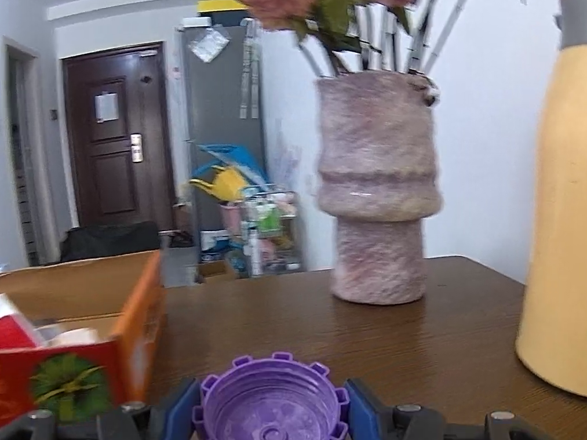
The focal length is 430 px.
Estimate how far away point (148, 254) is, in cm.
45.6
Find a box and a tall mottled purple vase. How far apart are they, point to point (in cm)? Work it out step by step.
Box: pixel (111, 295), depth: about 46.3 cm
Tall mottled purple vase: pixel (378, 166), depth: about 39.1 cm
Offset across the image: about 30.8 cm
Depth offset = 46.3 - 39.1 = 7.2 cm
Total distance = sqrt(offset across the image^2 + depth offset^2) = sqrt(30.8^2 + 7.2^2) = 31.6 cm
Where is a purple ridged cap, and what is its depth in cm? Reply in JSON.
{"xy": [269, 420], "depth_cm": 13.5}
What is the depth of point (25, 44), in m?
3.02
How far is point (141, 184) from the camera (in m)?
4.50
